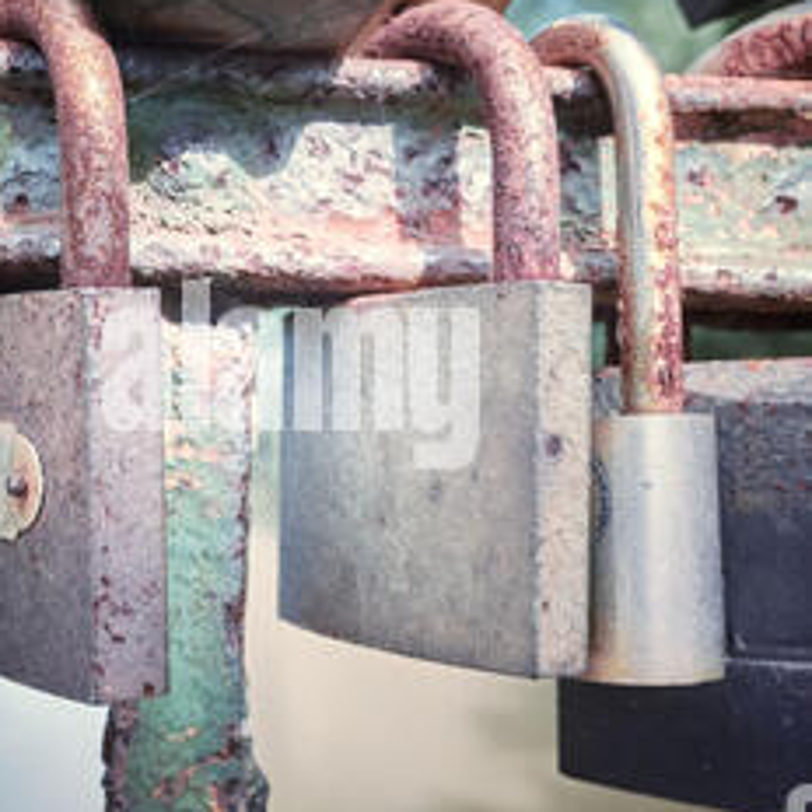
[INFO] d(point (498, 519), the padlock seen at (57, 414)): 1.8 inches
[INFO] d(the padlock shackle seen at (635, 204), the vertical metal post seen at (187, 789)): 3.3 inches
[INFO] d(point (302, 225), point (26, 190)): 1.3 inches
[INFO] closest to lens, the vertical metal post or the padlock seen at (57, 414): The padlock
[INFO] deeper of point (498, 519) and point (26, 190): Point (26, 190)
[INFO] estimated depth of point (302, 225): 6.3 inches
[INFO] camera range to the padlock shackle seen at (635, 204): 5.7 inches
